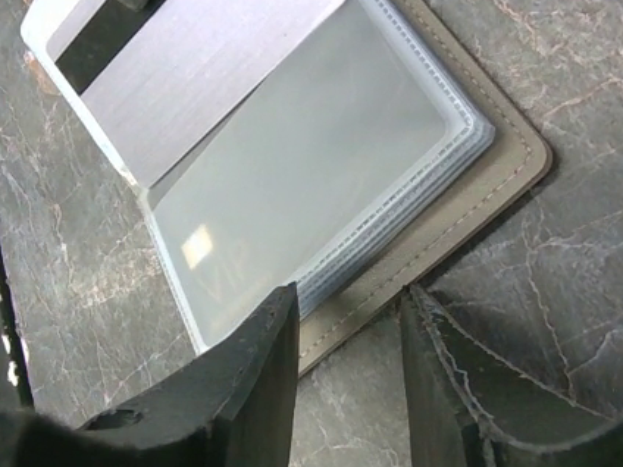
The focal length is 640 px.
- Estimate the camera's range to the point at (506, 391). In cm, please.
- It's roughly 8.2 centimeters from the lens.
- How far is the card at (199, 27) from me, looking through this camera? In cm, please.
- Maybe 17.2 centimeters.
